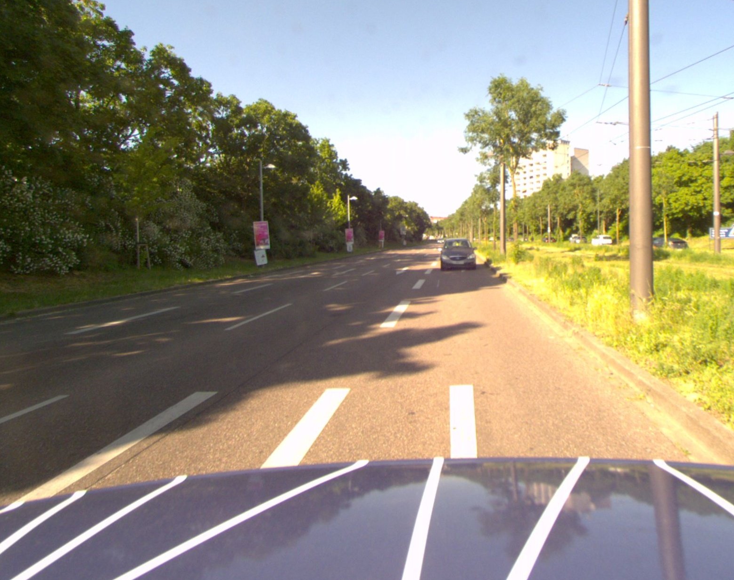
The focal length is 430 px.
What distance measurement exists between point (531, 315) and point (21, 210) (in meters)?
17.2

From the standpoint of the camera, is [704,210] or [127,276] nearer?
[127,276]

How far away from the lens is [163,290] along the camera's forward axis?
16.9 m

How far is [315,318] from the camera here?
9987 millimetres

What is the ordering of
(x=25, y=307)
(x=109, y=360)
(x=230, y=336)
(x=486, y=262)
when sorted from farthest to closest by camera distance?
(x=486, y=262) > (x=25, y=307) > (x=230, y=336) > (x=109, y=360)

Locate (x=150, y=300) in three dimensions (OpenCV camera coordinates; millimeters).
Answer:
(-6830, 218, 15621)

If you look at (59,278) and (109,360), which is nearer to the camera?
(109,360)

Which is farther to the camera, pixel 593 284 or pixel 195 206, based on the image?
pixel 195 206

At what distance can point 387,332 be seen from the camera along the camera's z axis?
8.04 m

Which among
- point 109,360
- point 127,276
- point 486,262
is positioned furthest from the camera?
point 486,262

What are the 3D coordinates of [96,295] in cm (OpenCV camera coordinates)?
(-832, 6, 1548)

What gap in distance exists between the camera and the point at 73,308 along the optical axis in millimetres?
13393

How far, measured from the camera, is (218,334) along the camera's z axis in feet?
29.2

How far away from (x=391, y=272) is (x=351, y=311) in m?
11.8

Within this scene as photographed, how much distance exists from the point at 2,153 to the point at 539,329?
17152 mm

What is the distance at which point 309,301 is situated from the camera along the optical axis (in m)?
12.8

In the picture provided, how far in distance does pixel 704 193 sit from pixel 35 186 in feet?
178

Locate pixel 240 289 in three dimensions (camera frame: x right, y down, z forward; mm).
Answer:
(-4510, -114, 17284)

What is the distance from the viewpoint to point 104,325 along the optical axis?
1092cm

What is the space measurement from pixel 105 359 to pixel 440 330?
17.4 feet

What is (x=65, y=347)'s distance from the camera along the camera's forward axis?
867 centimetres

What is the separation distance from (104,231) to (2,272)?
18.5 feet

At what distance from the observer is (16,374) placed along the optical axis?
23.2 feet
